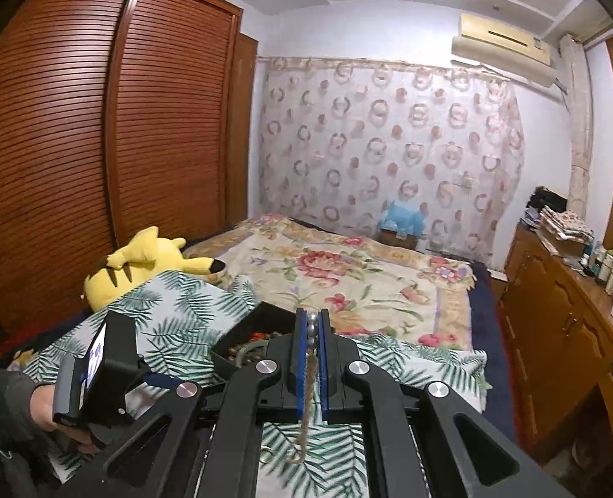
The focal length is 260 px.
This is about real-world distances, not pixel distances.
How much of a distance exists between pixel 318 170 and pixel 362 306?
1506mm

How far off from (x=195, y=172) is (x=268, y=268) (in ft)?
2.12

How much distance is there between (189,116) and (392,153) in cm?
149.6

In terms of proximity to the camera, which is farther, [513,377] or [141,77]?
[513,377]

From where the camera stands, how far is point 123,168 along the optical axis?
2.674 feet

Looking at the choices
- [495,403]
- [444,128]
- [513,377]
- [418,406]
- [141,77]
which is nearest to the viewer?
[418,406]

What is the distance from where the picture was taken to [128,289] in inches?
25.76

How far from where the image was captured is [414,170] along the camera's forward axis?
182.1 cm

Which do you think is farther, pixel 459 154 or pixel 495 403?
pixel 459 154

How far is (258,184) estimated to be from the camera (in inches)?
96.55

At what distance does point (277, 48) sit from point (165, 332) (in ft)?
8.32

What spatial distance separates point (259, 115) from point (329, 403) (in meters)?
2.52

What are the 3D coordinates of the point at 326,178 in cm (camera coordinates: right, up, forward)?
(16.9, 60.5, 213.6)

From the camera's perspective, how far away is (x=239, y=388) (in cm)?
6.7

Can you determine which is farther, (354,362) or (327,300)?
(327,300)

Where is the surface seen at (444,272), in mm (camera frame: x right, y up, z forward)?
(730, -119, 1203)

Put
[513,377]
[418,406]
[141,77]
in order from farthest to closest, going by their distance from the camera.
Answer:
[513,377]
[141,77]
[418,406]

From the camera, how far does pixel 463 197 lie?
1686 mm

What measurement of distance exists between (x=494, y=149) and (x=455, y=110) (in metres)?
0.42

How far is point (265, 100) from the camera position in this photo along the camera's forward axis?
209.6cm

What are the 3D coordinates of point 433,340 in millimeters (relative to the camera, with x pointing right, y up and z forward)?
(436, -314, 759)

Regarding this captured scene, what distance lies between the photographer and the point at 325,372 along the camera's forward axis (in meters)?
0.08

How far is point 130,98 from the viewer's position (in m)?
0.72
